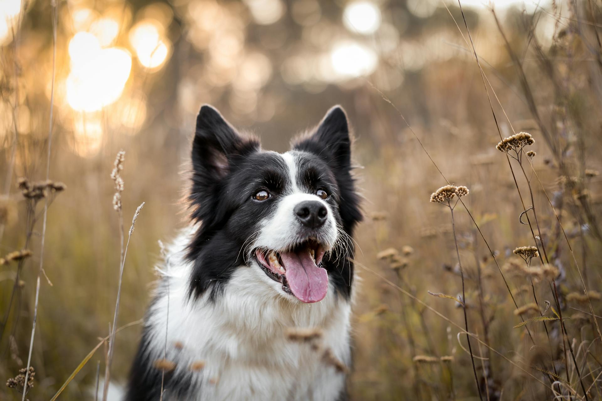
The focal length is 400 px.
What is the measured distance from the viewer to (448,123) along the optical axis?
12.2 ft

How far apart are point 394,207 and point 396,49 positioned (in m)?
1.73

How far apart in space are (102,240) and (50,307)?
2.77 feet

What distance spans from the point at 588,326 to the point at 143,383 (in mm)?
3085

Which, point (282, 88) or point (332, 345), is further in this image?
point (282, 88)

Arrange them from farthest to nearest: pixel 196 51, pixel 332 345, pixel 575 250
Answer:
pixel 196 51
pixel 575 250
pixel 332 345

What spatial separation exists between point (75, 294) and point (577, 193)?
4.57m

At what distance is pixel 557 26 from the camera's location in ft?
6.66

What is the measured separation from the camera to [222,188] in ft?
9.82

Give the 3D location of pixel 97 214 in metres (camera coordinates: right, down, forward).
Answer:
(-2.29, 0.16, 4.53)

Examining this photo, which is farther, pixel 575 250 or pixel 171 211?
pixel 171 211

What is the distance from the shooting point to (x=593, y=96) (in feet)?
9.62

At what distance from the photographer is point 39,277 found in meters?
2.14

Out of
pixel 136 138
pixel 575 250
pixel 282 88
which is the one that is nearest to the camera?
pixel 575 250

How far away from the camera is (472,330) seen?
321cm

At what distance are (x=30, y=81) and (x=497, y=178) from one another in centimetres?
461

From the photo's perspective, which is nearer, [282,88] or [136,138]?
[136,138]

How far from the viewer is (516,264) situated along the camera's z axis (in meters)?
1.73

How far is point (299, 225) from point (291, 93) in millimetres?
18687

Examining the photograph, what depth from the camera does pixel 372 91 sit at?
495cm

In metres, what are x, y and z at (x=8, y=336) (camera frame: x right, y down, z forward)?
(-2.41, 1.12, 3.32)

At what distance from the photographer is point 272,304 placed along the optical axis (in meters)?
2.66

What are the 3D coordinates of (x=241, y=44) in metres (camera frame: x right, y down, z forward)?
(-2.40, -6.31, 16.27)
